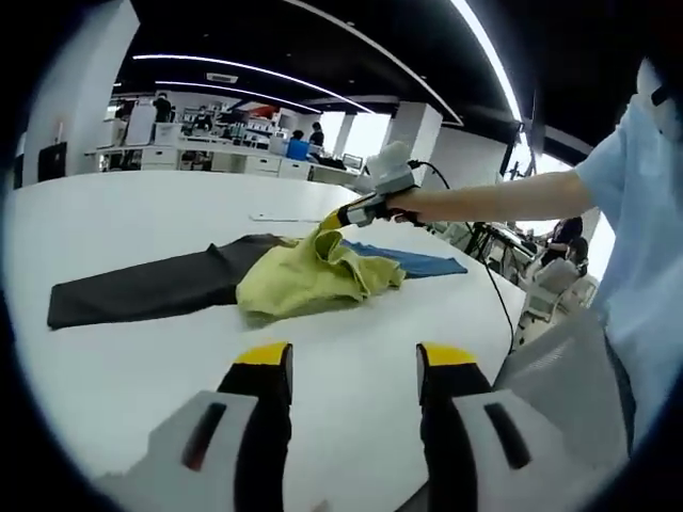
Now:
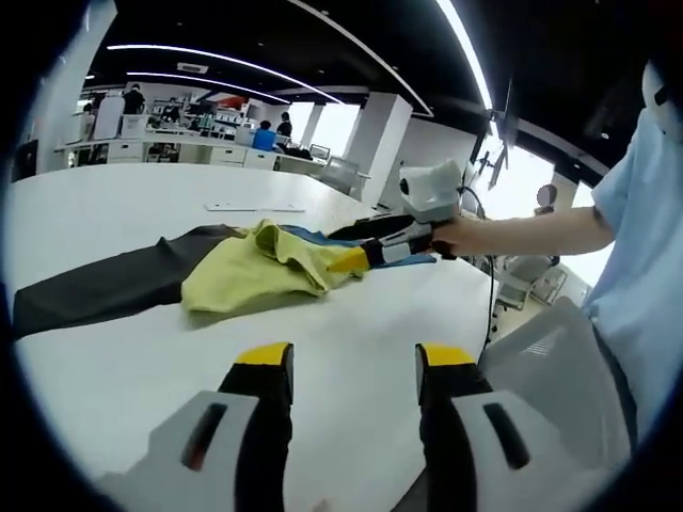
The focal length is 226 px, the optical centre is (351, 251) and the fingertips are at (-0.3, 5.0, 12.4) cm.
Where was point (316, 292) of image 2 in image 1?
[360, 299]
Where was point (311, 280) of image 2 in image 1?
[358, 286]
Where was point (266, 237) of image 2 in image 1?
[323, 243]
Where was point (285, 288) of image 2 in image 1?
[333, 294]
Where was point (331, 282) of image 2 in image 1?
[373, 289]
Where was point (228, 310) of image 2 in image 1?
[282, 313]
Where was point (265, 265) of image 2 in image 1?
[317, 271]
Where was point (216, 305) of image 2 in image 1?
[271, 308]
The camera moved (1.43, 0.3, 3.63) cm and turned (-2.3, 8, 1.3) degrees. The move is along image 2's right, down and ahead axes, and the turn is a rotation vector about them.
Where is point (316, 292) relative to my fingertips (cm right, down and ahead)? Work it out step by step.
Same point in image 1: (360, 299)
Lens distortion: too large to triangulate
Depth: about 30.1 cm
Right of the camera: about -4.8 cm
Down from the camera: about 5.7 cm
From the fingertips = (right, down, depth) - fingertips = (-4.8, 5.7, 30.1) - (-0.3, 5.0, 12.4) = (-4.5, 0.7, 17.7) cm
Would the fingertips close on that exact spot? no
